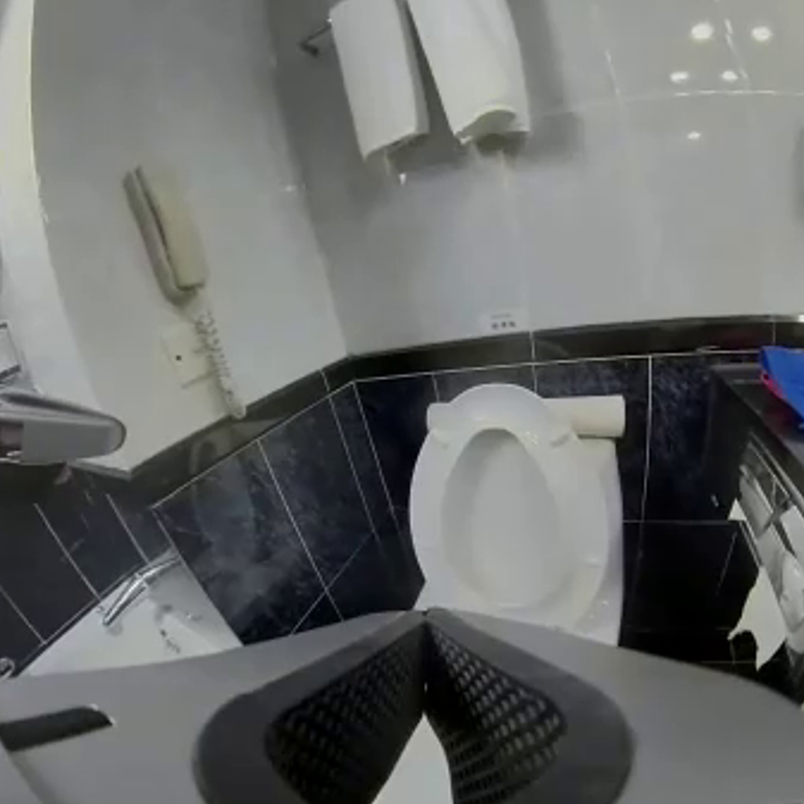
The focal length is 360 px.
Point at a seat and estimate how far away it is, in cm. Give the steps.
Position in the image: (518, 490)
Endpoints: (411, 480), (611, 524)
Size in pixels = sqrt((611 - 411)^2 + (524 - 480)^2) = 205 px
True size: about 34.9 cm
Distance from the camera = focal length * true size / size in pixels = 360 * 34.9 / 205 = 61.3 cm
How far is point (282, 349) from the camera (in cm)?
71.7
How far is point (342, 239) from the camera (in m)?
0.771
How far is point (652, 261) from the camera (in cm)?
56.5
